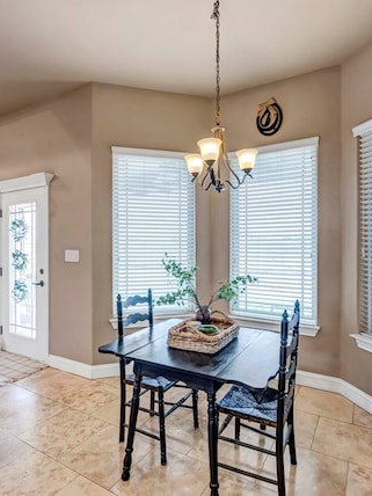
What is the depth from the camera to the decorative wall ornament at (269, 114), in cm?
346.1
